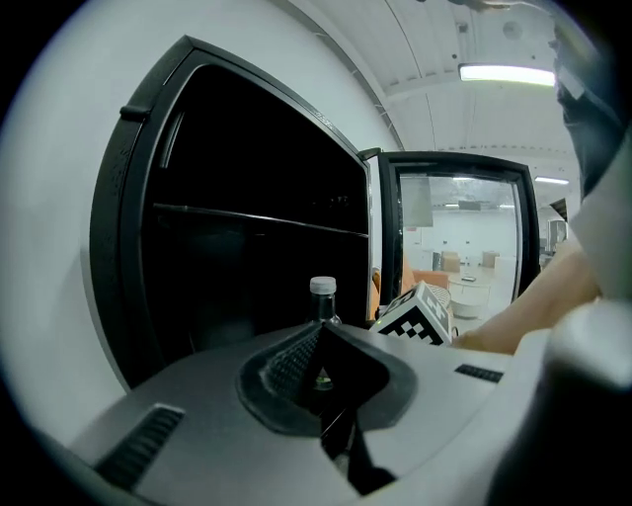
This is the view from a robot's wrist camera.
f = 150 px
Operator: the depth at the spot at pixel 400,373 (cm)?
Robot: 4.1 centimetres
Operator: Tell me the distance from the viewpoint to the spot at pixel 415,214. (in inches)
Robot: 10.9 inches
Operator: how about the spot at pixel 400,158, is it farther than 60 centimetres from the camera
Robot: No
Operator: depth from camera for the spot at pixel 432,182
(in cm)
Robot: 26.8 centimetres
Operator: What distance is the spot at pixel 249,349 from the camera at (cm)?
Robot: 6.0 centimetres
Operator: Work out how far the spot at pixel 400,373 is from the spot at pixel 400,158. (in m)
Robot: 0.343 metres
